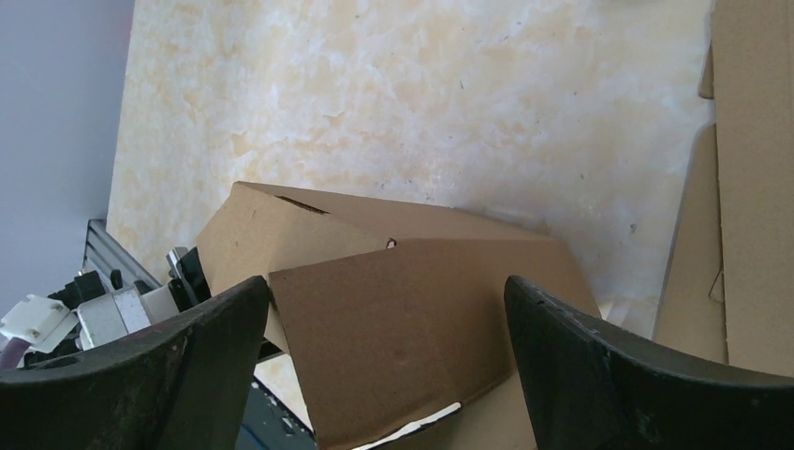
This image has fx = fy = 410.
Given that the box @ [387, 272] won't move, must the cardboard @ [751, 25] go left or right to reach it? left
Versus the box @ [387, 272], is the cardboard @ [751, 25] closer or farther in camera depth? farther
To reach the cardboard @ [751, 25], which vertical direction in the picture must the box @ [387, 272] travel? up
